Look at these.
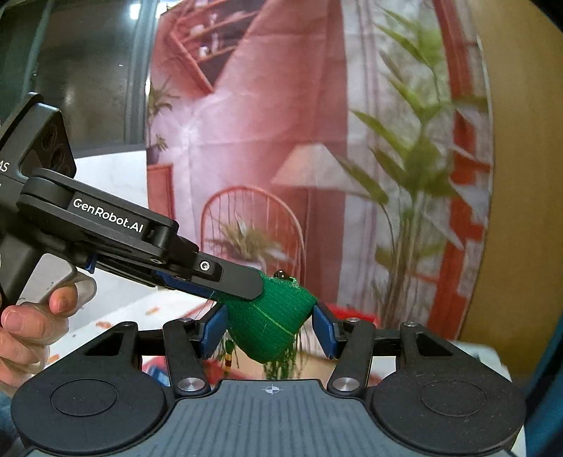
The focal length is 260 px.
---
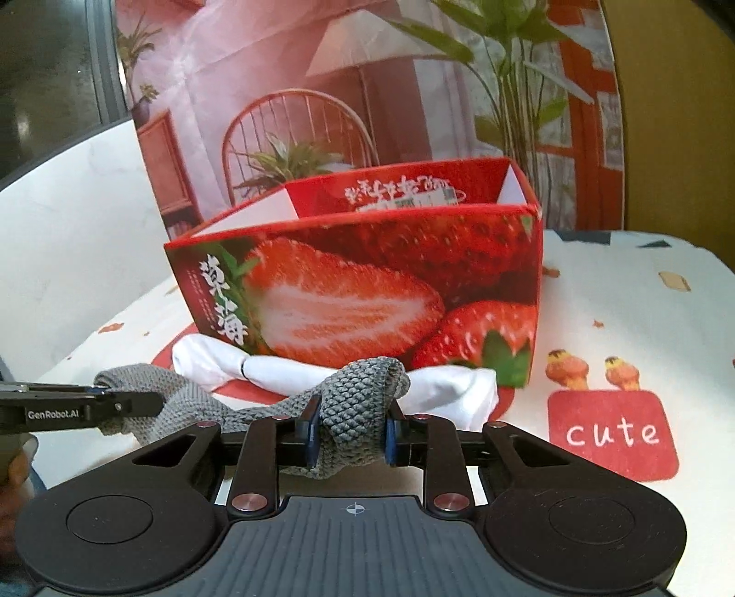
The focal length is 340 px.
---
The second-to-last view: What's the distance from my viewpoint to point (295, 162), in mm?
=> about 720 mm
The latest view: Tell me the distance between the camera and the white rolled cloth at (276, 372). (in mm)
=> about 263 mm
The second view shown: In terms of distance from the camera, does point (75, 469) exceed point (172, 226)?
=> no
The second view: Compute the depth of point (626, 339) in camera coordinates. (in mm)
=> about 230 mm
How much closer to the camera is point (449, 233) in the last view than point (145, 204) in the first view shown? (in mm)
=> 1065 mm
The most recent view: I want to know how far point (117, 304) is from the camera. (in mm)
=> about 1109 mm
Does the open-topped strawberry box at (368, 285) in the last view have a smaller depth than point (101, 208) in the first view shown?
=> no
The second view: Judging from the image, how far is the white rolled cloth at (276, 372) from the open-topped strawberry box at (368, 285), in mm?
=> about 103 mm
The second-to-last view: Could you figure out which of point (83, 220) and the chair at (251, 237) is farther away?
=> the chair at (251, 237)
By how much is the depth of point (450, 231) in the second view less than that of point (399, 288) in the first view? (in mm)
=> 478 mm
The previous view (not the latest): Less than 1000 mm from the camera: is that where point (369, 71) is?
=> yes
